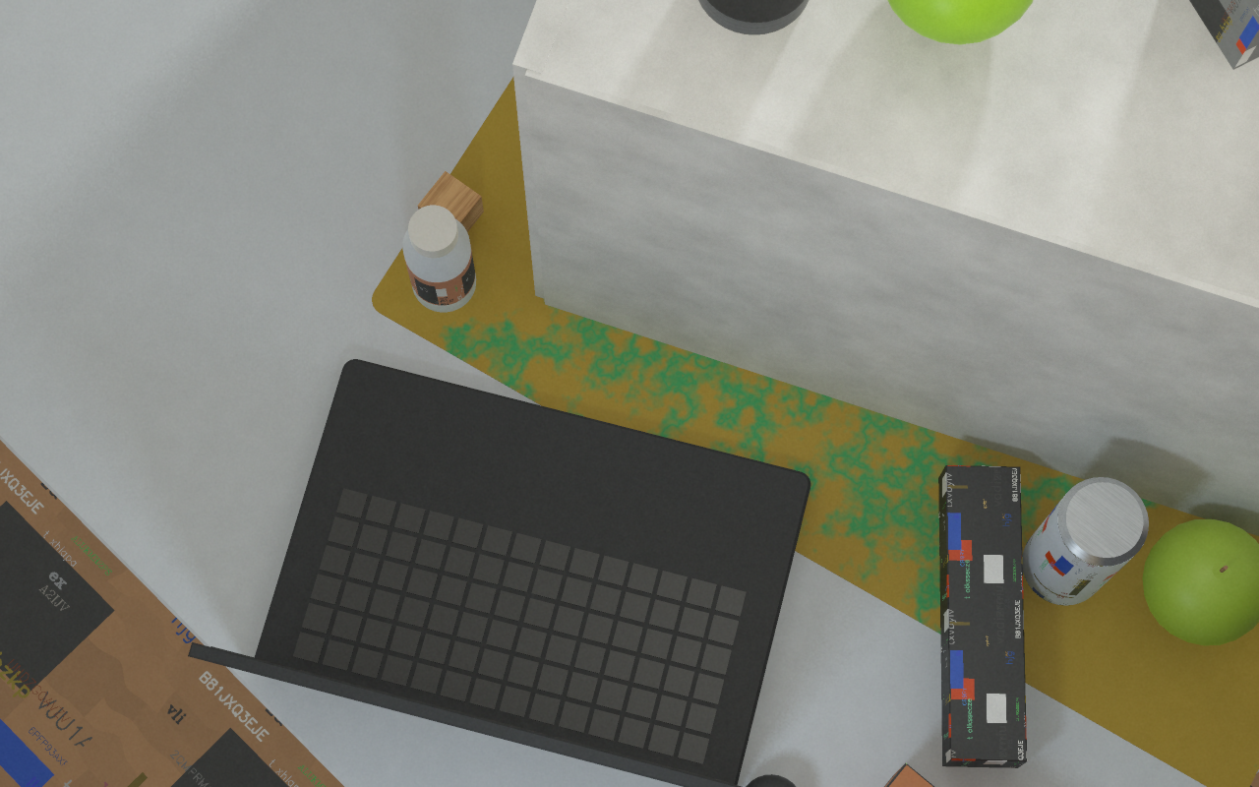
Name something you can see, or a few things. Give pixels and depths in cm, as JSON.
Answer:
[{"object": "bottle", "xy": [439, 260], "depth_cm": 146.8}, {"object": "laptop", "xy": [533, 576], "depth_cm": 149.2}]

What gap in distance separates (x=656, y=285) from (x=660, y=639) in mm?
223

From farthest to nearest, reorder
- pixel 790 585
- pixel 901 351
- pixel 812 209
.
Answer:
pixel 790 585, pixel 901 351, pixel 812 209

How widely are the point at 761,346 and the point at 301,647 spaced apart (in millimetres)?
343

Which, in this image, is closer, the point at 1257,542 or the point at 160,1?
the point at 1257,542

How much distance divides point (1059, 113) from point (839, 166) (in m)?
0.11

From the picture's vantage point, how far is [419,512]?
1.50 metres

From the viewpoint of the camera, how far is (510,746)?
4.843 ft

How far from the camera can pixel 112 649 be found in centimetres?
213.3

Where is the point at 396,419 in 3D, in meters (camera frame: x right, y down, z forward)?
(-0.149, 0.017, 1.519)

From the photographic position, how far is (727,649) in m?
1.48

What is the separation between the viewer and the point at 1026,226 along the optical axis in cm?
117.0

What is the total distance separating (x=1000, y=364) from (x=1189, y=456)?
138 millimetres

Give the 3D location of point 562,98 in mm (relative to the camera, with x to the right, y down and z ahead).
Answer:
(-34, -149, 1203)

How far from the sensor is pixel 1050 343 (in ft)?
4.28

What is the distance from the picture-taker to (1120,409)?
4.498 ft

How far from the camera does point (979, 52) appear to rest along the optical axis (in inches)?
47.02

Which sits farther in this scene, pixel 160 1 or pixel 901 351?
pixel 160 1
